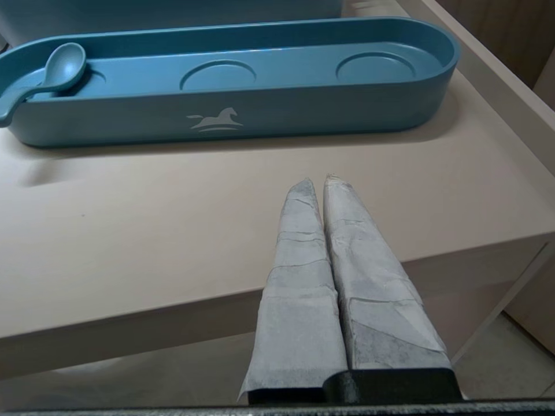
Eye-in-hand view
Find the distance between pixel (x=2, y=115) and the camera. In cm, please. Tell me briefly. The depth of pixel (x=2, y=115) is 27.5 cm.
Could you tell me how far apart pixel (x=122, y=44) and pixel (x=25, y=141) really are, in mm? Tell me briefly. Pixel (x=122, y=44) and pixel (x=25, y=141) are 128 mm apart.
